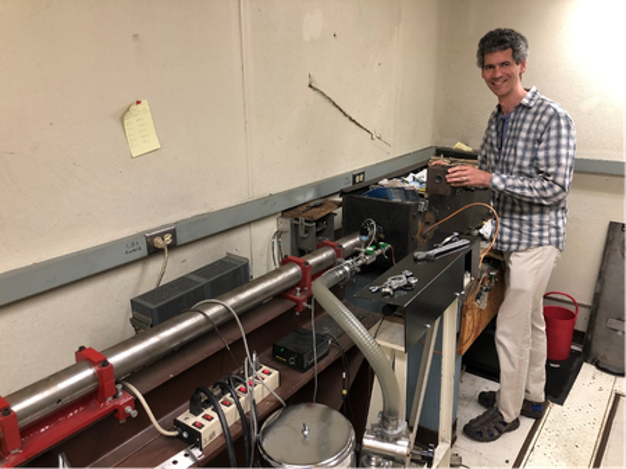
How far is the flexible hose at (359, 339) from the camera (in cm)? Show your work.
Edges: (328, 270), (392, 428)
True size: about 41.0 cm
Size in the image = sqrt((392 - 328)^2 + (428 - 270)^2) = 170 px
Focal length: about 480 px
Depth = focal length * true size / size in the image = 480 * 41.0 / 170 = 115.8 cm
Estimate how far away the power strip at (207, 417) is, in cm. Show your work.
Edges: (182, 439), (273, 368)
True size: about 26.5 cm
Size in the image = sqrt((273 - 182)^2 + (439 - 368)^2) = 115 px
Depth = focal length * true size / size in the image = 480 * 26.5 / 115 = 110.6 cm
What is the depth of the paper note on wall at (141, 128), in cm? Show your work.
Edges: (133, 103), (147, 153)
True size: about 15.5 cm
Size in the image = sqrt((147 - 133)^2 + (153 - 103)^2) = 52 px
Depth = focal length * true size / size in the image = 480 * 15.5 / 52 = 143.1 cm
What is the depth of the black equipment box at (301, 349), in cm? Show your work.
Edges: (283, 364), (325, 335)
True size: about 14.8 cm
Size in the image = sqrt((325 - 283)^2 + (364 - 335)^2) = 51 px
Depth = focal length * true size / size in the image = 480 * 14.8 / 51 = 139.3 cm
